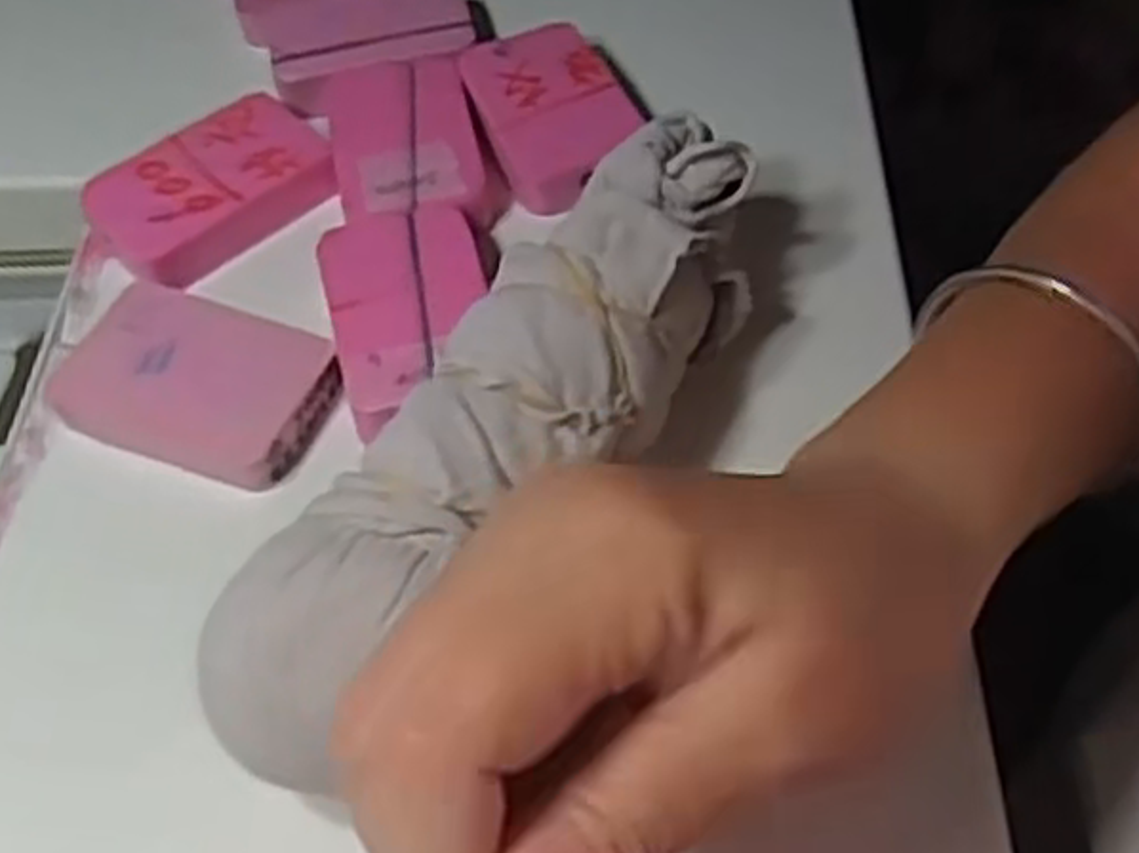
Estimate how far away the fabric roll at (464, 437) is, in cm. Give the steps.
Edge pixels: (747, 149), (235, 762)
True span: about 20.0 cm
Span in the image = sqrt((747 - 235)^2 + (762 - 149)^2) = 799 px
Focal length: about 1330 px
Distance = focal length * true span / span in the image = 1330 * 20.0 / 799 = 33.3 cm
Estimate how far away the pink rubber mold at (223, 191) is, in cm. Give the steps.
Edge pixels: (107, 254), (316, 129)
True span: about 7.9 cm
Span in the image = sqrt((316 - 107)^2 + (254 - 129)^2) = 244 px
Distance = focal length * true span / span in the image = 1330 * 7.9 / 244 = 43.1 cm
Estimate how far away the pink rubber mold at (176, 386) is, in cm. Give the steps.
Edge pixels: (74, 346), (322, 429)
True span: about 7.5 cm
Span in the image = sqrt((322 - 74)^2 + (429 - 346)^2) = 262 px
Distance = focal length * true span / span in the image = 1330 * 7.5 / 262 = 38.1 cm
